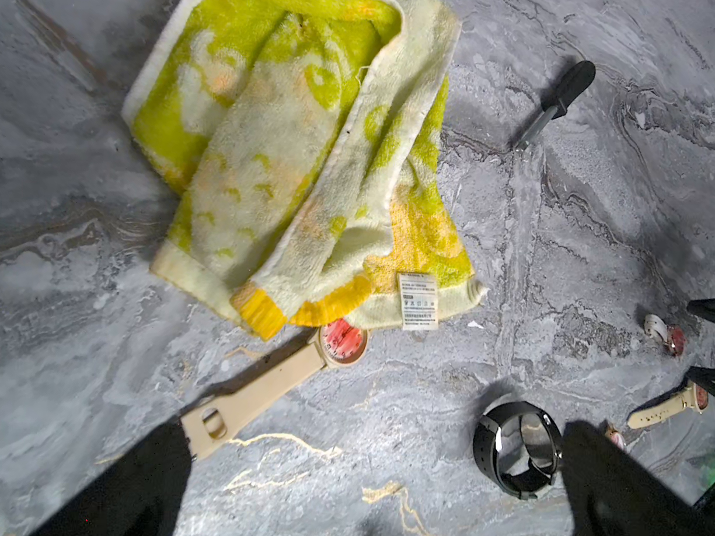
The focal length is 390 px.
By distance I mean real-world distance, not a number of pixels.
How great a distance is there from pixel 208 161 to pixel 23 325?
10.0cm

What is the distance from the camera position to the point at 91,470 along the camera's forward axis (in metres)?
0.189

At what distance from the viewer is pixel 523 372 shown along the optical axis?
316 millimetres

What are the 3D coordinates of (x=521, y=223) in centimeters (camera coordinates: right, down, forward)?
(13.8, -3.6, 32.0)

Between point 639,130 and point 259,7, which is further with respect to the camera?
point 639,130

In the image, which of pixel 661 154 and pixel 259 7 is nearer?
pixel 259 7

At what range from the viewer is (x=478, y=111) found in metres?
0.301

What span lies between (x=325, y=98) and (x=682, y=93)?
1.728ft

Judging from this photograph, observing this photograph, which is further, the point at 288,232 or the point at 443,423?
the point at 443,423

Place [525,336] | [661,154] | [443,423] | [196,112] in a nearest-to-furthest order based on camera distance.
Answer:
1. [196,112]
2. [443,423]
3. [525,336]
4. [661,154]

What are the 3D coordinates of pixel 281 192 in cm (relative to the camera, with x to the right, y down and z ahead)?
(-4.0, -3.8, 20.5)

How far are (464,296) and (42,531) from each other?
0.815 ft

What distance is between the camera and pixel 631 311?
0.391 meters

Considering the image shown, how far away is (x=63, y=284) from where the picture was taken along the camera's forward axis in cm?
18.3

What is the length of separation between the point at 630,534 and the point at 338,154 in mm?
194

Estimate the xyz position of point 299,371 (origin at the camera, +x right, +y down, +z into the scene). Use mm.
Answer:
(-31, 52, 222)

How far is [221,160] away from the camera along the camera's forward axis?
0.194m

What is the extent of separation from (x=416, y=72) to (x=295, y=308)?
0.165 metres

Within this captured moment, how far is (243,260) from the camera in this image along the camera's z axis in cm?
19.6

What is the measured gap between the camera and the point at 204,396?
21.0 centimetres

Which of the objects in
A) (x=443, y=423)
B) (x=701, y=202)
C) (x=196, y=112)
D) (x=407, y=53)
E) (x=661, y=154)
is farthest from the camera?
(x=701, y=202)

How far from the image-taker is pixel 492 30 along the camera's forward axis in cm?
31.2

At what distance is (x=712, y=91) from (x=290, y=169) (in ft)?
2.169
